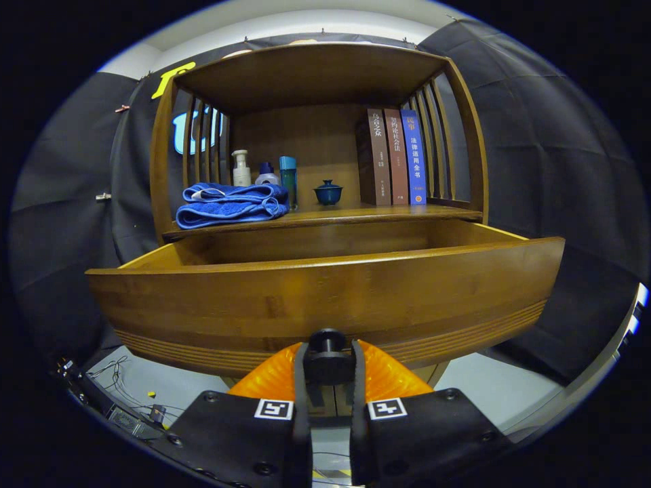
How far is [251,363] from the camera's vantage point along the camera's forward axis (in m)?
0.143

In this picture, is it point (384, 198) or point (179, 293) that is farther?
point (384, 198)

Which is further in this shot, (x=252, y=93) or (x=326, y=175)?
(x=326, y=175)

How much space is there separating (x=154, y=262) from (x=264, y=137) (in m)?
0.520

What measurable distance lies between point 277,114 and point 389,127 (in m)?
0.353

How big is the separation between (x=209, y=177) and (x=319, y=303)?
0.487 meters

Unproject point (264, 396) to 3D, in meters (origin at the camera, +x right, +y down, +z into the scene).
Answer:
(-0.027, 0.074, 0.070)

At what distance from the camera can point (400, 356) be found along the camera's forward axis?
0.472 ft

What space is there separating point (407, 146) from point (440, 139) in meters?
0.082

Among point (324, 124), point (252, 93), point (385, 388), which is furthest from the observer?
point (324, 124)

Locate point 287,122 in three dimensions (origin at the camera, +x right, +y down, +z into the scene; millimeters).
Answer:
(-116, -422, 569)

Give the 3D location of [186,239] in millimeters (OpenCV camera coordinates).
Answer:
(-244, -12, 335)

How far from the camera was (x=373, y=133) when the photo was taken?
0.437 meters

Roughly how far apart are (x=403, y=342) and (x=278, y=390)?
0.104 metres

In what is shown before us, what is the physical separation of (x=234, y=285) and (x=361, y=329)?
0.297 feet

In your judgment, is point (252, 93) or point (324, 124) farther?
point (324, 124)

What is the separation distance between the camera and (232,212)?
315mm

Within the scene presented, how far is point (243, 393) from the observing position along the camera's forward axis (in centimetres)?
7.1

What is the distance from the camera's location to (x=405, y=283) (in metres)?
0.134

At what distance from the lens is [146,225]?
0.896 meters

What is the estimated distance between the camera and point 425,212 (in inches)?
12.45

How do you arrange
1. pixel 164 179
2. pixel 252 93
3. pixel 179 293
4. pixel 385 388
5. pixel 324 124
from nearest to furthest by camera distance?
pixel 385 388
pixel 179 293
pixel 164 179
pixel 252 93
pixel 324 124

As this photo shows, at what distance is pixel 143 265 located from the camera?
22.1 cm
